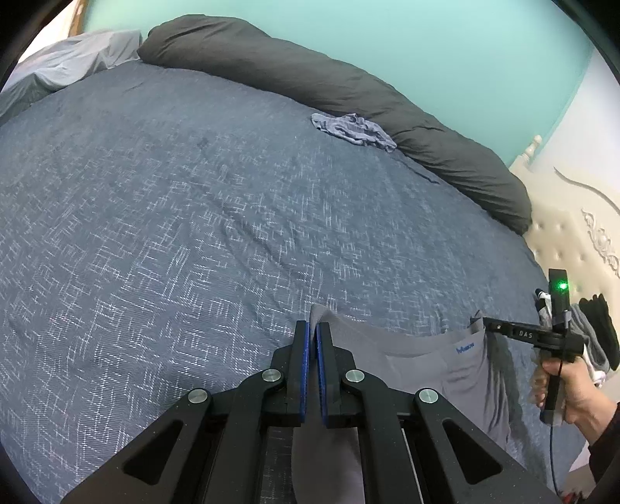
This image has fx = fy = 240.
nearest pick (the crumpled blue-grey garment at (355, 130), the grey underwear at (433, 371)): The grey underwear.
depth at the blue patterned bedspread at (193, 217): 20 cm.
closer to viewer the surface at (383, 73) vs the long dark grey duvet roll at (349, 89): The long dark grey duvet roll at (349, 89).
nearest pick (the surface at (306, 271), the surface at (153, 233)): The surface at (153, 233).
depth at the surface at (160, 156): 23 cm.
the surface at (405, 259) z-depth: 31 cm.
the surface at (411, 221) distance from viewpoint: 40 cm.
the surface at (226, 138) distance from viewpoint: 31 cm.
